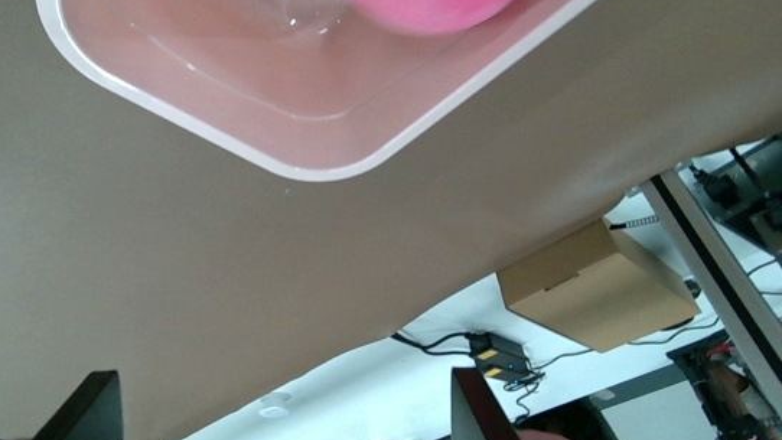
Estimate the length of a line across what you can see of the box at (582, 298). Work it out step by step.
Actual span: about 18.7 cm
Endpoints: (536, 322), (658, 261)
Apparent span = sqrt((658 - 536)^2 + (322 - 261)^2) = 136 px
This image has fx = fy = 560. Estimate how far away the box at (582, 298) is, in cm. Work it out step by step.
Distance from the camera = focal length * actual span / apparent span = 560 * 18.7 / 136 = 77.0 cm
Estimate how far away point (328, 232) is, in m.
0.68
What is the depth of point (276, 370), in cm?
96.3
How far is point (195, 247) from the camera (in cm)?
67.3
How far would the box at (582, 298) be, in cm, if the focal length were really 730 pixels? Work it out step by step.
Distance from the camera = focal length * actual span / apparent span = 730 * 18.7 / 136 = 100.4 cm
